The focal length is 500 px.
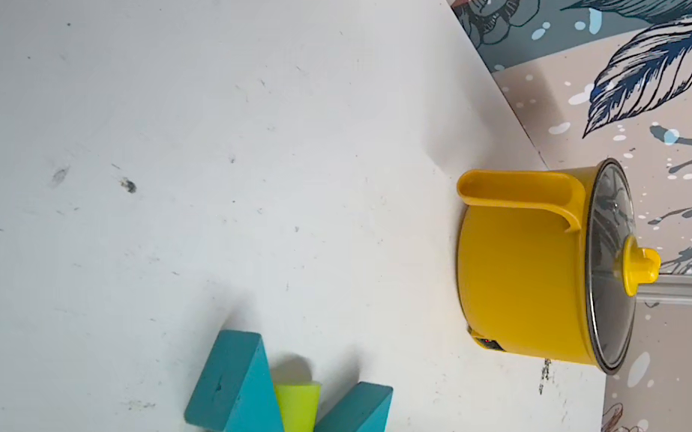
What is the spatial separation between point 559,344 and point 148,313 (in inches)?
11.23

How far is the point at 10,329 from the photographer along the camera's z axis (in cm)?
21.7

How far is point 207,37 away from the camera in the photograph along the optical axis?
0.897 ft

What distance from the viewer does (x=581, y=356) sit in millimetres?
369

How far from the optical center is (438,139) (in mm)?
417

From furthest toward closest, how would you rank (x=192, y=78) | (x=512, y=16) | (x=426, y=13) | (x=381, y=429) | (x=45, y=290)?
(x=512, y=16) → (x=426, y=13) → (x=381, y=429) → (x=192, y=78) → (x=45, y=290)

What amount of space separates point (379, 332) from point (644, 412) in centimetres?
67.8

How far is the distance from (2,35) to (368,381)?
24.5 centimetres

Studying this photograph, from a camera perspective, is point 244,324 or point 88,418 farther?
point 244,324

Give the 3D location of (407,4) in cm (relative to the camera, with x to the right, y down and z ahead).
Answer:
(5.0, -15.1, 39.0)

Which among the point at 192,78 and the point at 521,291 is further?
the point at 521,291

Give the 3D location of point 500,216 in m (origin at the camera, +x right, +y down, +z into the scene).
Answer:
(0.128, 0.000, 0.400)

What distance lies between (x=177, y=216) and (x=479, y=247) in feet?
0.774

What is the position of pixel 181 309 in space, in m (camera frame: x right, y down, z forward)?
(-0.069, 0.040, 0.260)

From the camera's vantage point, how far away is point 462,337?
43.7 centimetres

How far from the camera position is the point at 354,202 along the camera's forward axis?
0.343 m

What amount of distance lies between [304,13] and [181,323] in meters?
0.174

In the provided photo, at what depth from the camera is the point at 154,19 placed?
0.256m

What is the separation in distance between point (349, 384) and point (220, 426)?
109mm

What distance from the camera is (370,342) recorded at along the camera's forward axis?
35.0 centimetres

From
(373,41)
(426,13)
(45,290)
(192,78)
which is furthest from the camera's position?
(426,13)

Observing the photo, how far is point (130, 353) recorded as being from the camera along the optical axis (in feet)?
0.800

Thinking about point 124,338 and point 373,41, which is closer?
point 124,338
